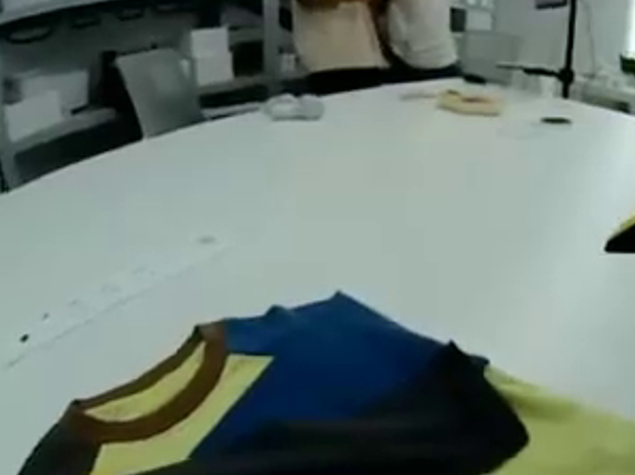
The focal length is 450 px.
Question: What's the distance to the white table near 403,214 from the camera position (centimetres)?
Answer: 54.4 cm

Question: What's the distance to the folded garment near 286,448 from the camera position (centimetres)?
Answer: 24.0 cm

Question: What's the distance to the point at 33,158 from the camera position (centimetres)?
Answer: 177.0 cm

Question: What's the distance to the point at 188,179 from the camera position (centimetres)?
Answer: 70.8 cm

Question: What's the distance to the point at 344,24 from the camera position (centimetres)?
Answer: 172.7 cm

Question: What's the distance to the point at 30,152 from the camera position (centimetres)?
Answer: 175.5 cm

